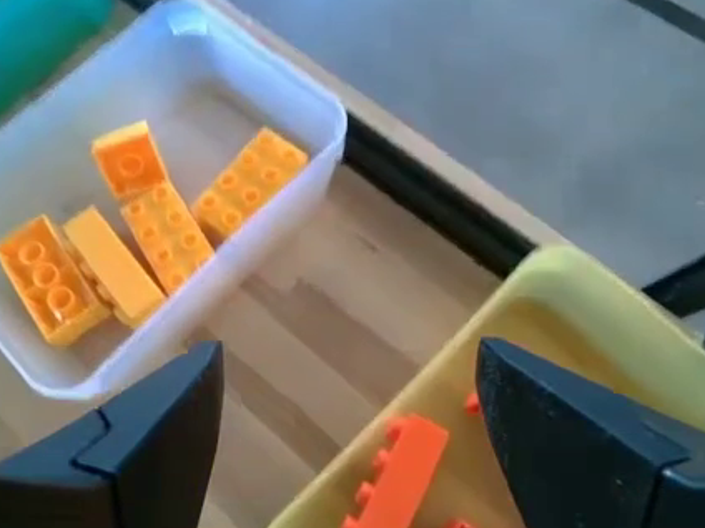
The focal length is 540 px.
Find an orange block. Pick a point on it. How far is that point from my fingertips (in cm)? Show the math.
Where the fingertips would meet: at (357, 361), depth ≈ 10.9 cm
Orange block: at (67, 309), depth ≈ 27.4 cm
Forward = object depth − fingertip depth = 27.4 − 10.9 = 16.5 cm
Right of the fingertips ≈ -13.2 cm
Down from the fingertips ≈ 0.2 cm
Total distance = √(forward² + right² + down²) = √(16.5² + (-13.2)² + 0.2²) = 21.1 cm
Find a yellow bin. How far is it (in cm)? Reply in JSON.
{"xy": [562, 309], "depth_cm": 27.0}
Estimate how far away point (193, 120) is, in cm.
33.5
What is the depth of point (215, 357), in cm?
9.7
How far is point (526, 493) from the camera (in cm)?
8.7
